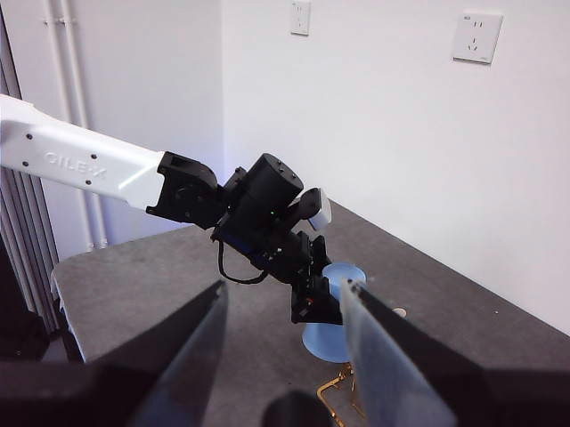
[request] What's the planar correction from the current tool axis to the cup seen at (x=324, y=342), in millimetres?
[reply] 42 millimetres to the right / 271 millimetres down
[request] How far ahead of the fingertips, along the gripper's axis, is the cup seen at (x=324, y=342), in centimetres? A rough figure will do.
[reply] around 32 centimetres
